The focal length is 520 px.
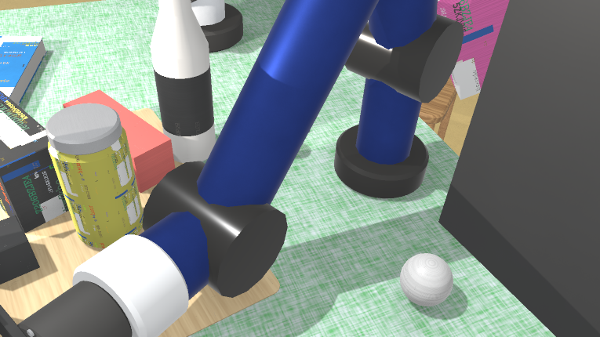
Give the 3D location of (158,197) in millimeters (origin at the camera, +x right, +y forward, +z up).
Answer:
(-117, 431, -24)

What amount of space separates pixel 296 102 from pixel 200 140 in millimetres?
240

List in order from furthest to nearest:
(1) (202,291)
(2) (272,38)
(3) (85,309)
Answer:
(1) (202,291)
(2) (272,38)
(3) (85,309)

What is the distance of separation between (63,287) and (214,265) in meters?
0.174

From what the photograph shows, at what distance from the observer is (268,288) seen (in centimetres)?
48.8

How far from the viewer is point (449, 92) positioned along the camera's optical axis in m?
1.524

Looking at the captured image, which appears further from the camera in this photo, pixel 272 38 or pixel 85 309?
pixel 272 38

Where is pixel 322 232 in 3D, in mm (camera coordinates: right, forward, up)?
(24, 547, -68)

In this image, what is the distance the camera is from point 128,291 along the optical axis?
34.5cm

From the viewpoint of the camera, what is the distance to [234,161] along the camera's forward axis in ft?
1.331

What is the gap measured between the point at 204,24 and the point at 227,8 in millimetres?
76

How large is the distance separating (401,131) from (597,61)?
32.1 centimetres

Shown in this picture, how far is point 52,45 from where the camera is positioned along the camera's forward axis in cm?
82.3

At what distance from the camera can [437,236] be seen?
55.0 cm

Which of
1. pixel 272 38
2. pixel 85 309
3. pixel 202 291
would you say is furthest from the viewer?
pixel 202 291

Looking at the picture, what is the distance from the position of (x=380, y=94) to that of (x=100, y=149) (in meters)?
0.273

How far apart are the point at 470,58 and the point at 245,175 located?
1.170ft

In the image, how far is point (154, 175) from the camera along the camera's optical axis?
580 millimetres

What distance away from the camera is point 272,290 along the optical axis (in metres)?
0.486

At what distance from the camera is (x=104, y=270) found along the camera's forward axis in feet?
1.150

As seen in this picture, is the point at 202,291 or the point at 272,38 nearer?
the point at 272,38

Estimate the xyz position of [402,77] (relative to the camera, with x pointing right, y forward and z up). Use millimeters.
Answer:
(98, 493, 87)
